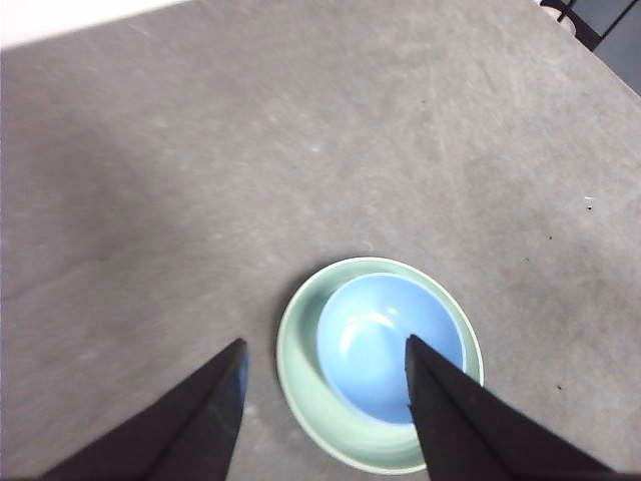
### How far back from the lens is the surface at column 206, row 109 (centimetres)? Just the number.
54.2

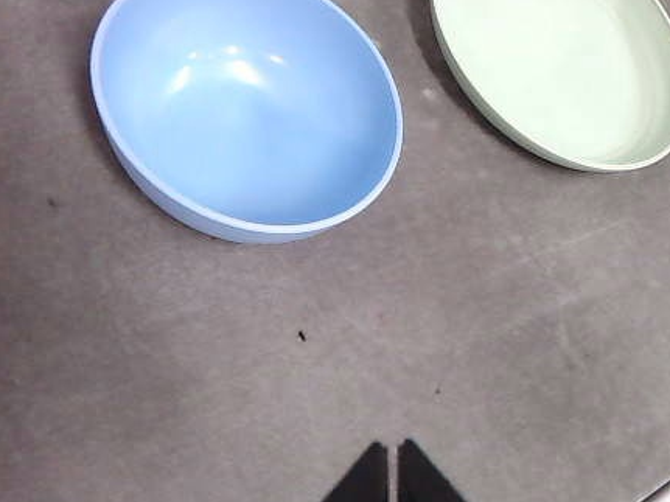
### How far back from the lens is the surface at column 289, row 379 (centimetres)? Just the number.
32.6

